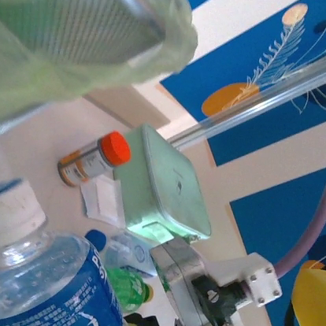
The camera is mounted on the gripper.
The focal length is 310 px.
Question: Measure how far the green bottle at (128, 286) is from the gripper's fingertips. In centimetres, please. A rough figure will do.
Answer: 36

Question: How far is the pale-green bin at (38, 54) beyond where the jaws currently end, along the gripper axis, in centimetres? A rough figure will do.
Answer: 10

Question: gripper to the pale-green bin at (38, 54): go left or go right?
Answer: left

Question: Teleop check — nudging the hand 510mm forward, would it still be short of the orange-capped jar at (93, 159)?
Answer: No

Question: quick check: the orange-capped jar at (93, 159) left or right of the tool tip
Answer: left

